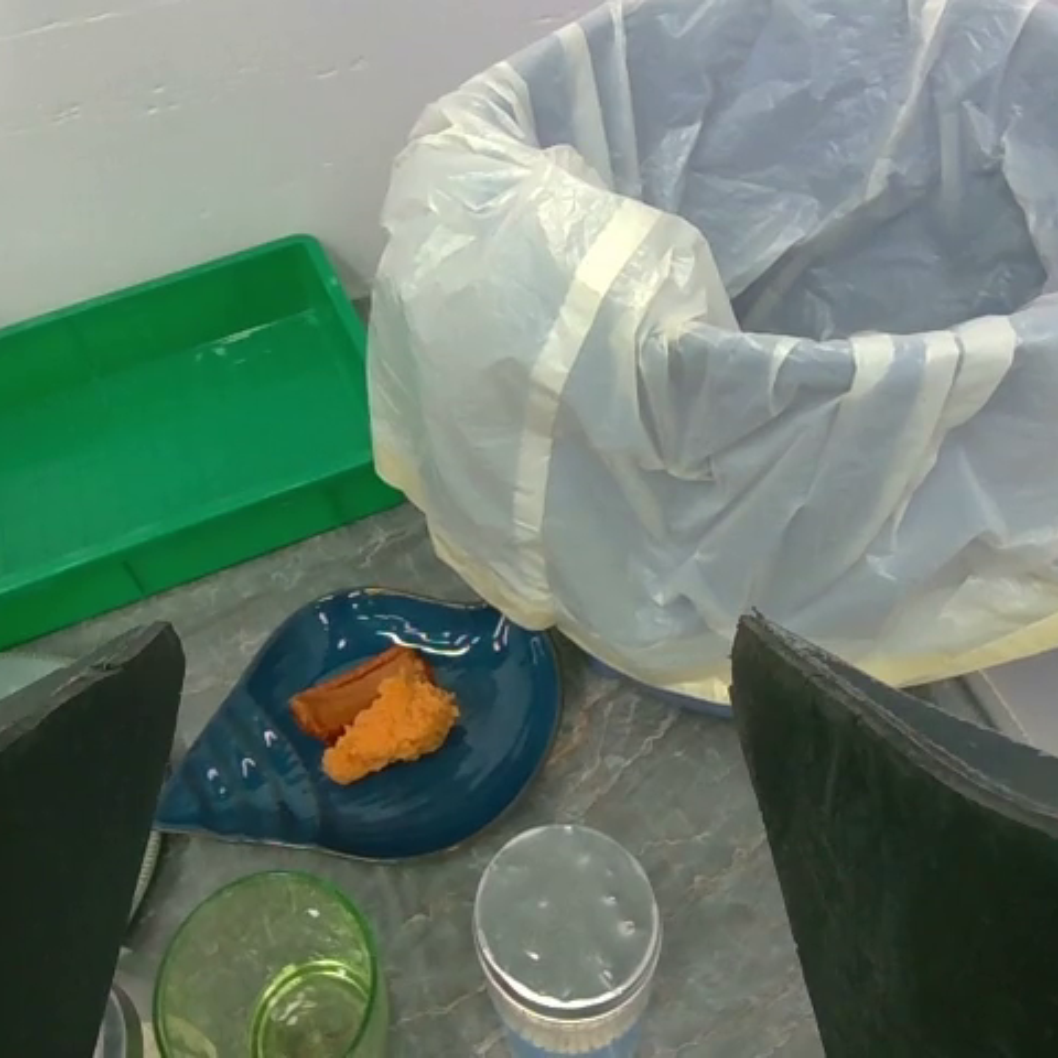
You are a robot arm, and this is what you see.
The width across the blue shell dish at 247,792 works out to 16.8 cm.
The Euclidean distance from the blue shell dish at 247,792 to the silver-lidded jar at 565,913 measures 23.0 cm.
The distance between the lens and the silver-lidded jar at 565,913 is 29.3 cm.
